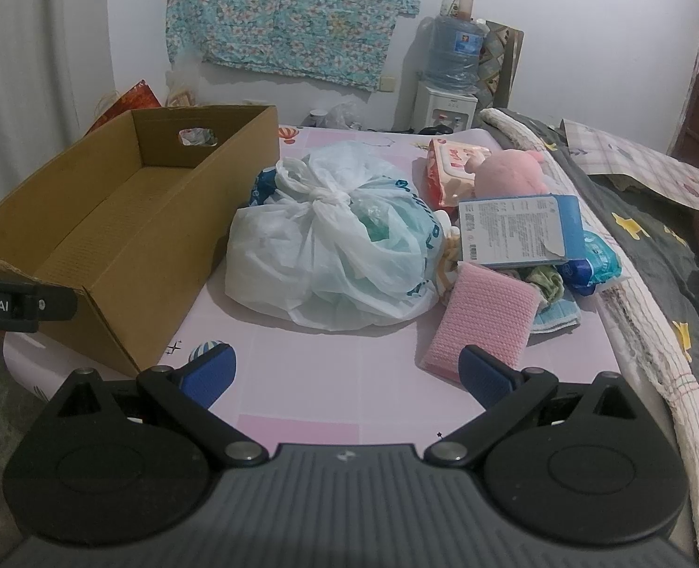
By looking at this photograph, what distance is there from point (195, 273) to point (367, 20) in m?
1.768

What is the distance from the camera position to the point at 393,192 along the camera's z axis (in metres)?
0.337

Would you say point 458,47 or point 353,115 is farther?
point 353,115

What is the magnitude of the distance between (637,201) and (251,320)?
2.347 ft

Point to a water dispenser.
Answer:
(448,83)

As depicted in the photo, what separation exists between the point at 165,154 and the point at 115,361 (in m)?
0.414

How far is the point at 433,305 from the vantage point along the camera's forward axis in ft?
1.096

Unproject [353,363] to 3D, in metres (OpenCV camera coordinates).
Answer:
(0.004, 0.069, 0.300)

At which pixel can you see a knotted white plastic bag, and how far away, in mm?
(331, 243), 283 mm

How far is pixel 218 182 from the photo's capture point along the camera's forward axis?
1.102 feet

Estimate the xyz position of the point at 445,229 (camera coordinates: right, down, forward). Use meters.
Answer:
(0.104, -0.059, 0.369)

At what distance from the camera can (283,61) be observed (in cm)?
160.1

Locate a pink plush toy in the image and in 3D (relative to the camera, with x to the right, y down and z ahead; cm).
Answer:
(509, 171), at (18.6, -12.9, 36.3)

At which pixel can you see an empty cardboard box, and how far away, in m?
[107,232], 0.416 m

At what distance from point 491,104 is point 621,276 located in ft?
5.384

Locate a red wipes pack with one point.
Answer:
(454,171)

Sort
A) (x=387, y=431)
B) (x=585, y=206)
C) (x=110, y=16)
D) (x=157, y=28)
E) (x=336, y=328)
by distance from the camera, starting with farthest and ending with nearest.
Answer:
(x=157, y=28)
(x=110, y=16)
(x=585, y=206)
(x=336, y=328)
(x=387, y=431)

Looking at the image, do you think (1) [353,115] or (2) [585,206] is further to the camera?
(1) [353,115]

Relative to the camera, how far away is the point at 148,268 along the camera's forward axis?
0.253 meters

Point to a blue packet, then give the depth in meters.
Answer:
(524, 229), 0.312 meters

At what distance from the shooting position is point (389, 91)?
1726mm

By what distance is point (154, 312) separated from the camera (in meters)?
0.271

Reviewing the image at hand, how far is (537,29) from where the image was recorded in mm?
1341
